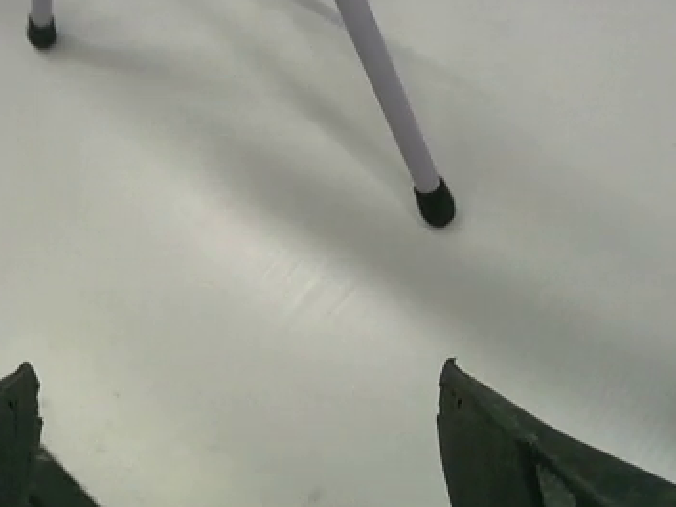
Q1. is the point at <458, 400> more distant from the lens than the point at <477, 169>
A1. nope

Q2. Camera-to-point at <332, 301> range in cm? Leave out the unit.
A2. 42.9

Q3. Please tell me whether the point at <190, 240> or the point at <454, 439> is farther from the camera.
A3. point at <190, 240>

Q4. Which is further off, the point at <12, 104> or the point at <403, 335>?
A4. point at <12, 104>

